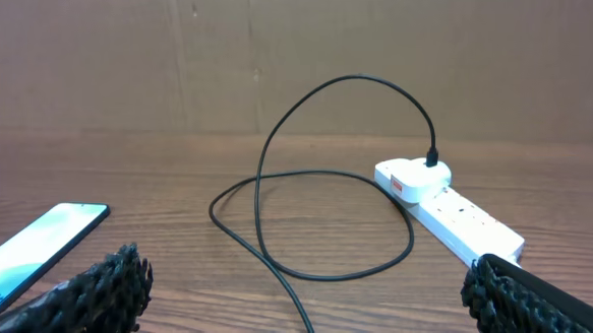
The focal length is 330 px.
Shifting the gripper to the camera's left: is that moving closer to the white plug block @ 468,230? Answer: No.
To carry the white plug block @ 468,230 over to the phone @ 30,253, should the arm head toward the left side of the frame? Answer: Yes.
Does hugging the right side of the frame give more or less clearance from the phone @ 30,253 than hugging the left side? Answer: More.
